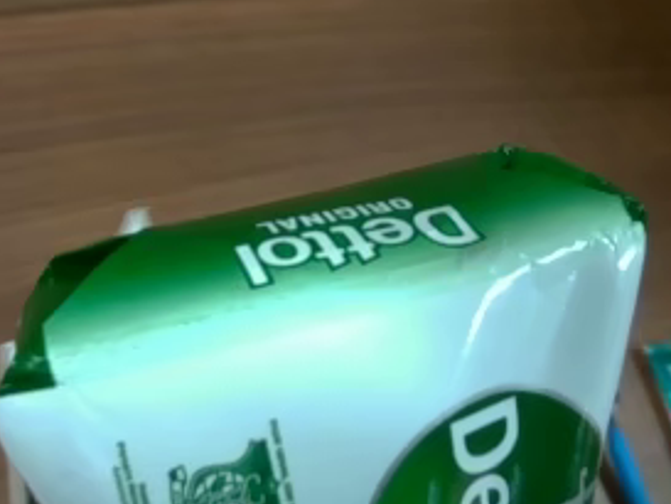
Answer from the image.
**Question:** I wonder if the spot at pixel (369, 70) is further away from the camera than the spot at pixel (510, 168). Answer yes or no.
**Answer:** Yes.

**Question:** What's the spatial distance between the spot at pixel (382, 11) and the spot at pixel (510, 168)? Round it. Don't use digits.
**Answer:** Fifty-five centimetres.

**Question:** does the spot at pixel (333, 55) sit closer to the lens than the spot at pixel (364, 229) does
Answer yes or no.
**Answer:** No.

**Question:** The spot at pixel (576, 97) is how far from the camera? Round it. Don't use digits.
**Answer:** Sixty-three centimetres.

